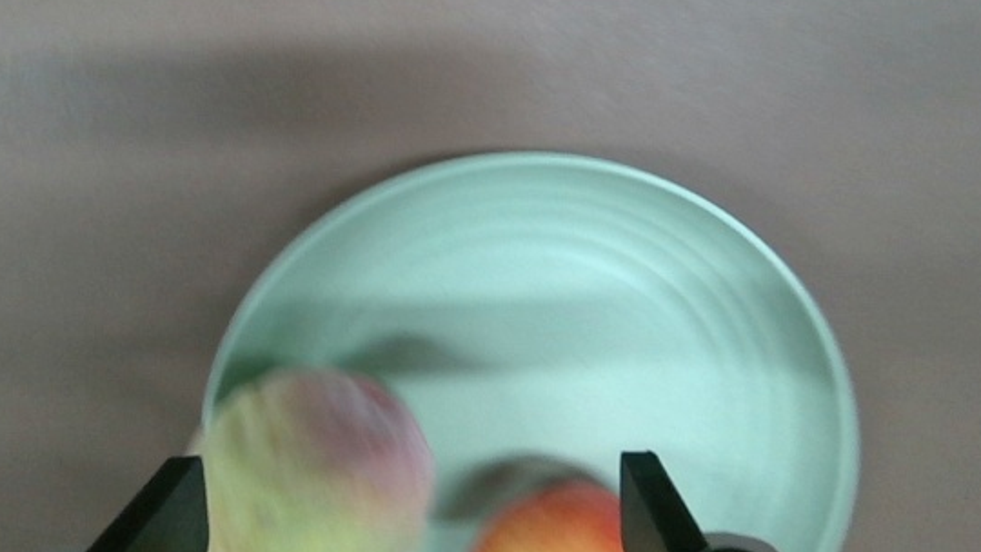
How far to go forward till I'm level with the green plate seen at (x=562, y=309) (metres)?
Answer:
0.087 m
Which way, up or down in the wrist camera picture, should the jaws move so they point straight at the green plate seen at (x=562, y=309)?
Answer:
Up
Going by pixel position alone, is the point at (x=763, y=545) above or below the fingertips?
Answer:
Below
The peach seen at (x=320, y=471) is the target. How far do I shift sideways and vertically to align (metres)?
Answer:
Left 0.029 m, down 0.019 m
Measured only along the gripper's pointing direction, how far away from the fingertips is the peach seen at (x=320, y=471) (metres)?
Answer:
0.036 m
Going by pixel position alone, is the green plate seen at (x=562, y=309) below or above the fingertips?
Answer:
Above
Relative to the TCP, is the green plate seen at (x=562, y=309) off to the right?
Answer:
Yes
